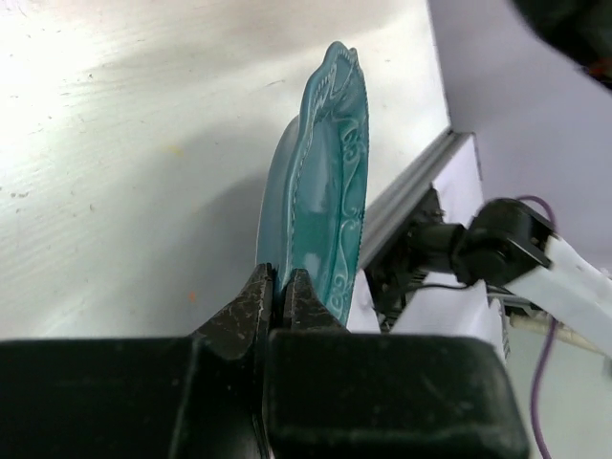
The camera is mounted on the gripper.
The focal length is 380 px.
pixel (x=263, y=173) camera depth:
0.297m
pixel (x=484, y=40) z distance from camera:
0.557m
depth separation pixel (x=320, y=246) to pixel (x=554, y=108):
0.356m
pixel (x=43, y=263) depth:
0.188m
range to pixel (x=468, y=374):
0.033m
